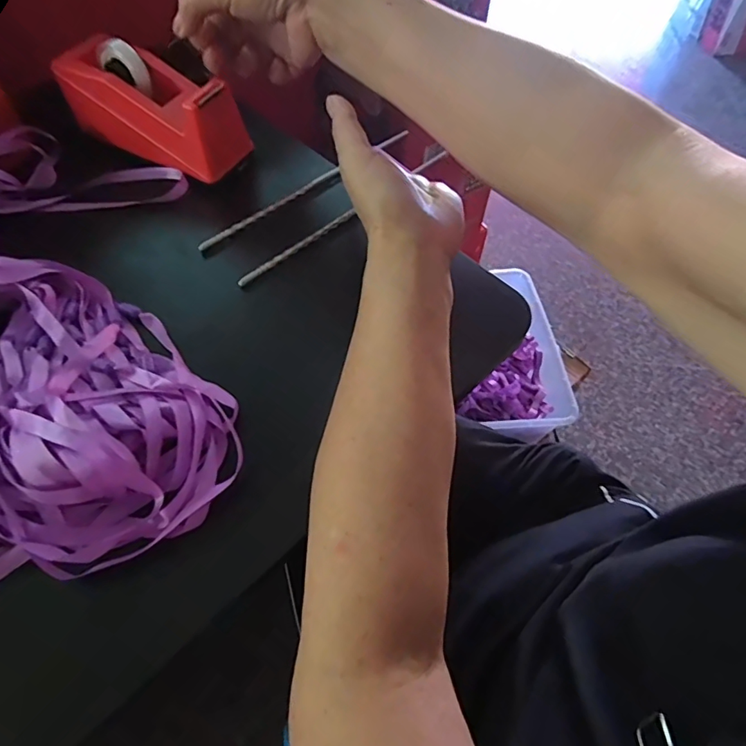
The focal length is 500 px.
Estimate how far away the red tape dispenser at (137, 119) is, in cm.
42.0
